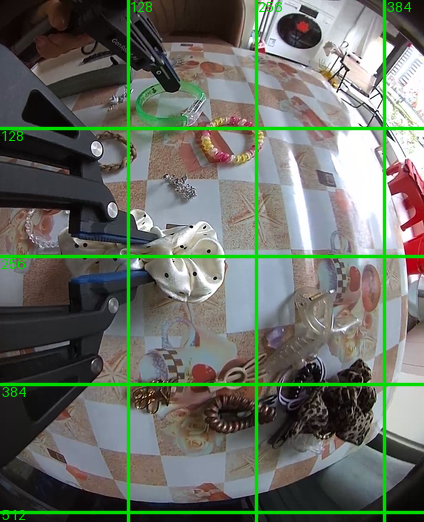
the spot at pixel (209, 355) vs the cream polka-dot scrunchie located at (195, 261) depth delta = 2.5 centimeters
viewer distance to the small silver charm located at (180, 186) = 16.7 centimeters
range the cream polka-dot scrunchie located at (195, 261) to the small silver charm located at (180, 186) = 8.1 centimeters
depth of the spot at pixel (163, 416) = 12.8 centimeters
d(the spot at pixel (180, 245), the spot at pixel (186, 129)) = 14.7 centimeters
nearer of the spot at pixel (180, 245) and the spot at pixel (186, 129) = the spot at pixel (180, 245)
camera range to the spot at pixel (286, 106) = 21.0 centimeters
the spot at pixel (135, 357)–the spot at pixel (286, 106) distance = 34.8 centimeters
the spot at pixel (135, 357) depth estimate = 13.8 centimeters
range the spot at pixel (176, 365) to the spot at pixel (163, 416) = 5.4 centimeters
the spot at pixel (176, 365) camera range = 14.0 centimeters
